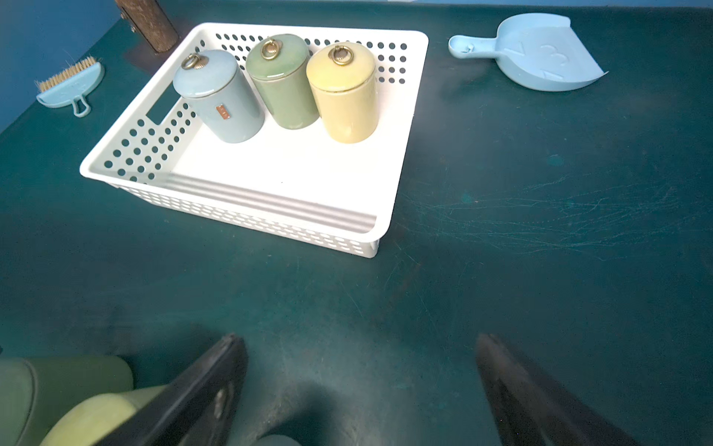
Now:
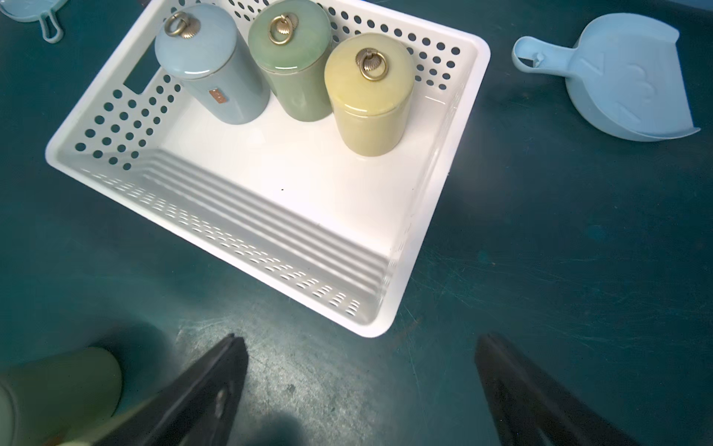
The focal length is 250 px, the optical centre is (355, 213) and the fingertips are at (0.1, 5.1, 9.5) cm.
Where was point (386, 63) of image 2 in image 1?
[351, 52]
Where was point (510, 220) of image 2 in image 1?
[481, 166]
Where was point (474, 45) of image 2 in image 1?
[416, 37]
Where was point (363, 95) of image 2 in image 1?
[337, 76]
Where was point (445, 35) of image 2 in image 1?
[393, 35]
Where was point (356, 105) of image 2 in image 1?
[334, 84]
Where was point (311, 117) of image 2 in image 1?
[299, 121]
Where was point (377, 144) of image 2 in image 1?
[357, 125]
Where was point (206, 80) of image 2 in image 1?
[213, 97]
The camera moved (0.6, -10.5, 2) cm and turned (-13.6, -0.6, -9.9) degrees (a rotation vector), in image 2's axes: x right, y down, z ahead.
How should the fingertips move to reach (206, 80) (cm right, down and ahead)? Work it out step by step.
Match in image 1: (213, 97)
Lens distortion: small
With the camera's turn undone = (213, 97) rotated by (13.6, 0.6, 9.9) degrees = (224, -13)
Disparity in y = -13 - 80 = -93 px
Pixels from centre = -13 - 213 = -226 px
Depth = (focal length · move down - pixels from centre · move ahead) / disparity = (250 · (-10.5) - (-226) · 2) / (-93) = (-2625 - (-452)) / (-93) = -2173 / (-93) = 23.4 cm
Right of the camera ≈ -14.1 cm
Down from the camera ≈ -11.5 cm
From the fingertips = (right, down, depth) - fingertips = (-14.1, -11.5, 23.4) - (0.1, 5.1, 9.5) = (-14.2, -16.6, 13.9) cm
Between the fingers? no
